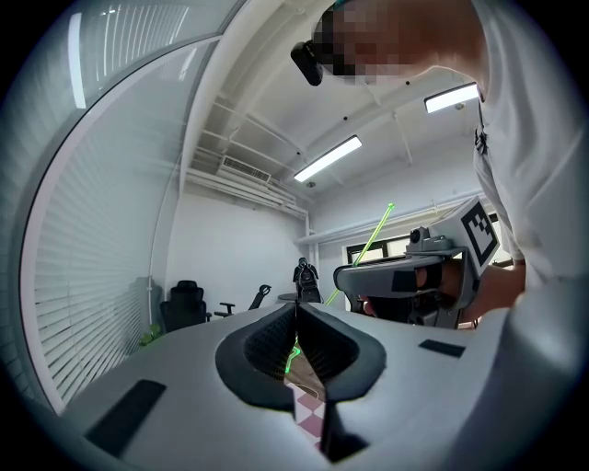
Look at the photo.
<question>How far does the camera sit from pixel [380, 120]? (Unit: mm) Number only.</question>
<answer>1429</answer>
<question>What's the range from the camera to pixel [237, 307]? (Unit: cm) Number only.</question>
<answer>227.3</answer>
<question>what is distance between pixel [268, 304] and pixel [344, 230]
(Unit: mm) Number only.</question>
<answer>2150</answer>
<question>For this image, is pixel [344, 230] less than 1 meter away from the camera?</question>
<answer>nope</answer>
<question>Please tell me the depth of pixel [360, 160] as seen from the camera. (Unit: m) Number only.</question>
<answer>2.440</answer>
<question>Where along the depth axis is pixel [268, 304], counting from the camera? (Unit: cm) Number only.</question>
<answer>269.6</answer>
